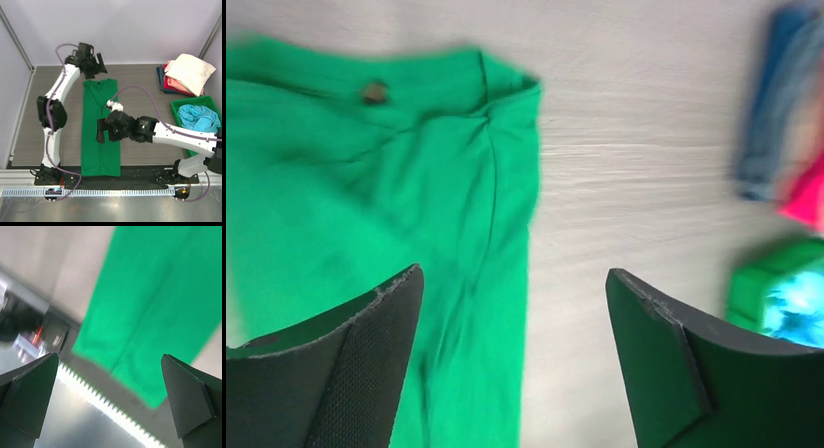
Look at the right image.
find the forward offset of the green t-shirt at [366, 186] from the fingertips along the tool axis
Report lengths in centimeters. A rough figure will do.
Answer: approx. 10 cm
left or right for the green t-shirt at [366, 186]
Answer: left
